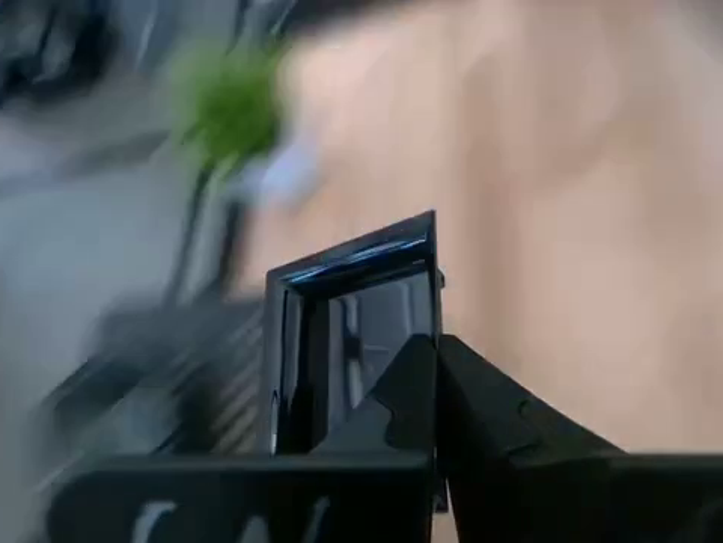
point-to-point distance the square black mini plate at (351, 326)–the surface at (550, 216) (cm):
28.8
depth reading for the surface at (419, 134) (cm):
46.4
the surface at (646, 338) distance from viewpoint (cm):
31.1
